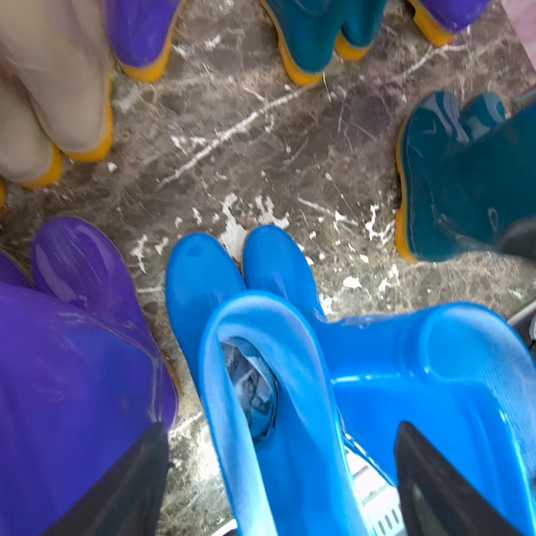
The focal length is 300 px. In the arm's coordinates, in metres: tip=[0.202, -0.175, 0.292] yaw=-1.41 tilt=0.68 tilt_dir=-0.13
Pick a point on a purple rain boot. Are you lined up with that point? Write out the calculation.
Purple rain boot: pixel (139, 21)
Going straight down, the gripper lands at: (227, 354)
Offset right in the picture ≈ -0.109 m
Offset up in the picture ≈ 0.336 m
Picture right, in the arm's axes = (cos(yaw), sin(yaw)) = (cos(-1.41), sin(-1.41)) = (0.160, -0.987)
Picture up, in the arm's axes = (-sin(yaw), cos(yaw)) = (0.987, 0.160)
Move = offset right × picture right + offset up × picture up = -0.109 × (0.160, -0.987) + 0.336 × (0.987, 0.160) = (0.314, 0.161) m
Goal = tip + move = (0.202, -0.175) + (0.314, 0.161) = (0.516, -0.014) m
Distance to move = √(0.314² + 0.161²) = 0.353 m
Lined up (within 0.02 m)? 0.353 ≥ 0.02, so no
